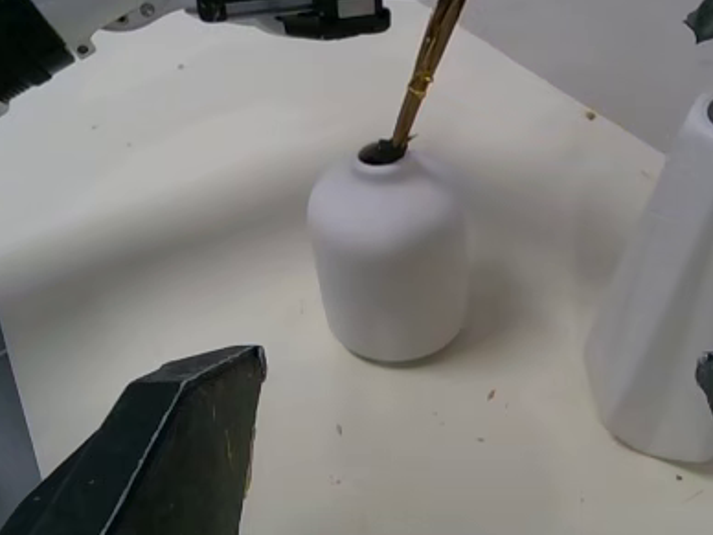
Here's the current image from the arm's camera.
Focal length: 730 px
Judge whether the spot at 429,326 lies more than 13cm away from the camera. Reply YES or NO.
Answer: YES.
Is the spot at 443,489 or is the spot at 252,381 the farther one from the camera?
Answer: The spot at 443,489.
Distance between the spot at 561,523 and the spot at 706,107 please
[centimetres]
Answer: 16.1cm.
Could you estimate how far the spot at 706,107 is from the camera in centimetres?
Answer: 22.4cm.
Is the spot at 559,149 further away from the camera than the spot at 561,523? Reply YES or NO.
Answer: YES.
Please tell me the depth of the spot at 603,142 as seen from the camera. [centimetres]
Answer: 46.5cm.
